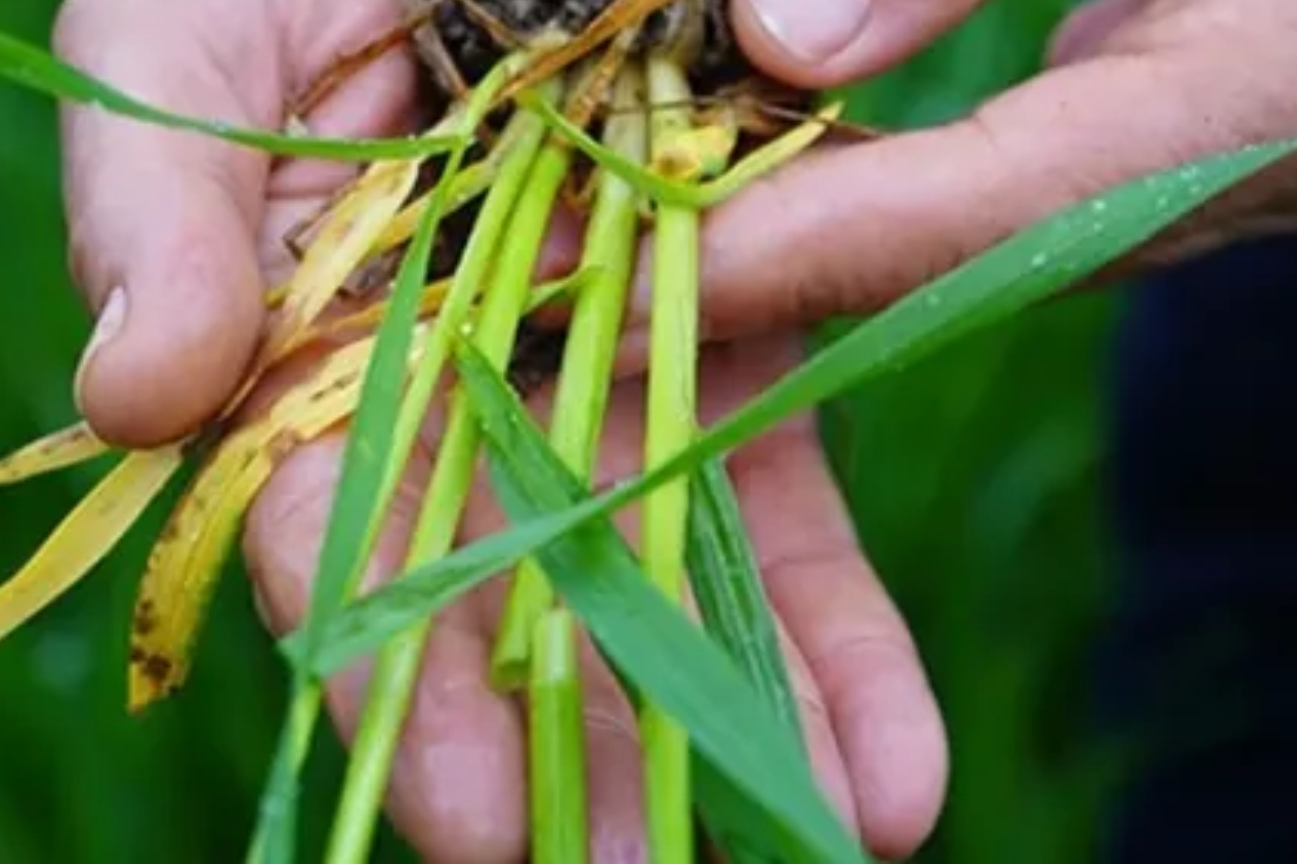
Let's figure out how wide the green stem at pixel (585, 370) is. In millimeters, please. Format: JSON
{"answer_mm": 6}
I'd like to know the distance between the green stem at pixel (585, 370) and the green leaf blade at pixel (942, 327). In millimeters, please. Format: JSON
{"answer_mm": 59}
